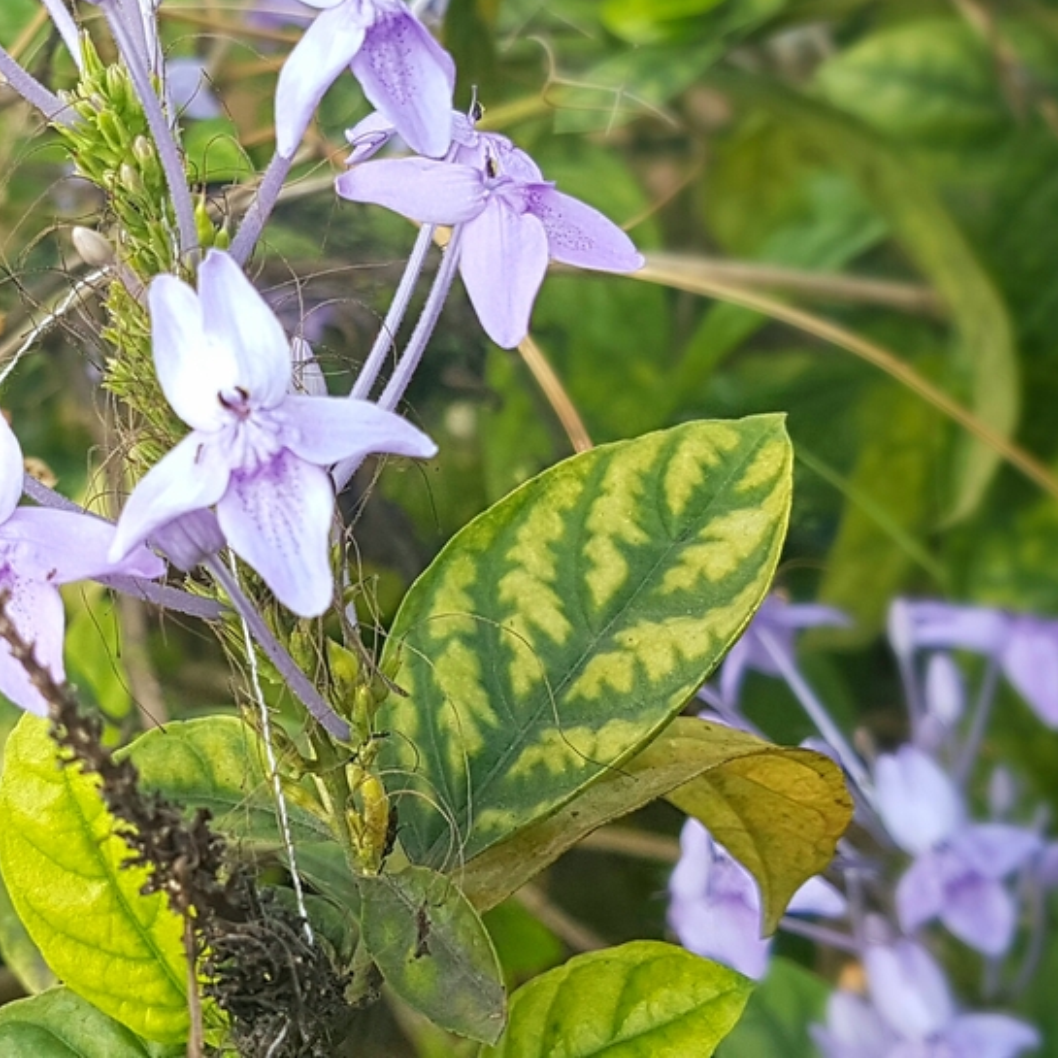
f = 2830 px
est. distance the green leaf at x=575, y=628 to the flower cluster at x=206, y=288 (mm) ... 55
the flower cluster at x=206, y=288-to-green leaf at x=575, y=628 depth gap (mm) ... 34
distance camera to the point at x=501, y=662 (mm) ... 237
distance camera to the point at x=488, y=707 (mm) ... 237
estimated 3D distance, the point at x=488, y=707 to the point at x=501, y=662 (mm) ... 4
the point at x=218, y=381 depth estimate (mm) ... 200
